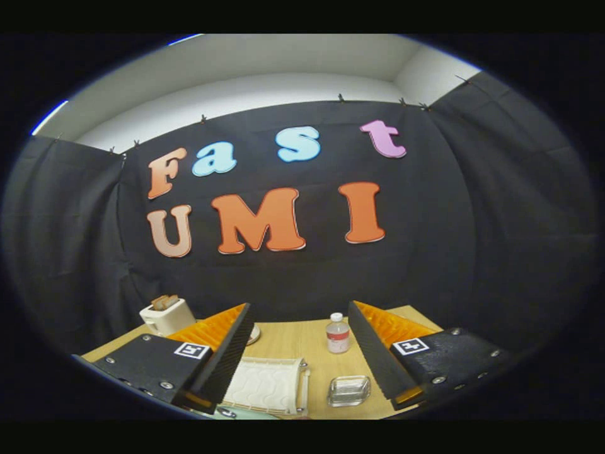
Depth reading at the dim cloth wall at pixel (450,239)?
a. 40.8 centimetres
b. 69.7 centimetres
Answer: b. 69.7 centimetres
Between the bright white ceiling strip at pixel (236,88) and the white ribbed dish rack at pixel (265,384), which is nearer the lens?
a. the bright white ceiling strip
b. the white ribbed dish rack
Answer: b. the white ribbed dish rack
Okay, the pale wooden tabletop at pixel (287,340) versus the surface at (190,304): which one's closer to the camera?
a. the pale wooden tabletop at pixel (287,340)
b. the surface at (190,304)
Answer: a. the pale wooden tabletop at pixel (287,340)
